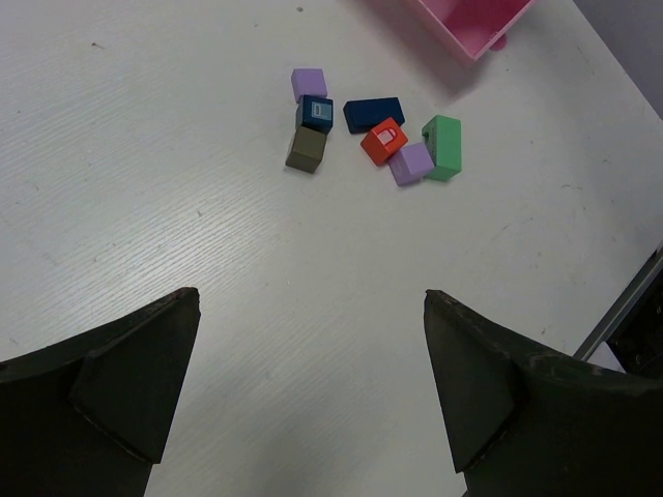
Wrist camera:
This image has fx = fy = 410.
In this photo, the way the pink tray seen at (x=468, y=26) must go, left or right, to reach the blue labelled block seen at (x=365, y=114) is left.
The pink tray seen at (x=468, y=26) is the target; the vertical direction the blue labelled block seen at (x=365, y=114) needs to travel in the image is up.
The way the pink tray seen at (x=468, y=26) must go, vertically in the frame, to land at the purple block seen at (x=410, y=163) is down.
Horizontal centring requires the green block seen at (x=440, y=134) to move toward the left.
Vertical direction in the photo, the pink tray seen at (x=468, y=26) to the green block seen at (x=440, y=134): down.
